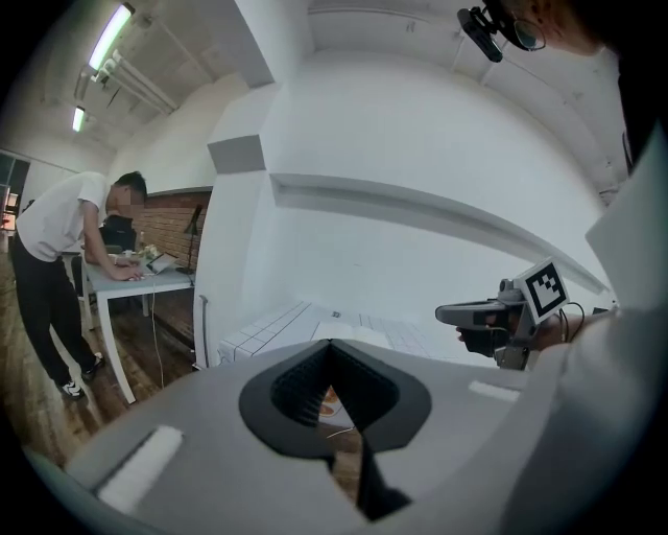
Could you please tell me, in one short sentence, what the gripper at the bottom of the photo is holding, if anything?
The gripper does not appear to be holding anything.
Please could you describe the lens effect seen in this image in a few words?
Wide fisheye distortion with dark corners
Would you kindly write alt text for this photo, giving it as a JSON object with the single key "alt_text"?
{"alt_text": "Fisheye view from a gripper in a white-walled room, with a person in a white T-shirt leaning over a table on the left and another device bearing a black-and-white square marker on the right."}
Camera-to-point (x=232, y=342) range?
0.372 m
Of point (x=371, y=160) and point (x=252, y=307), which sits deeper in the scene?
point (x=252, y=307)
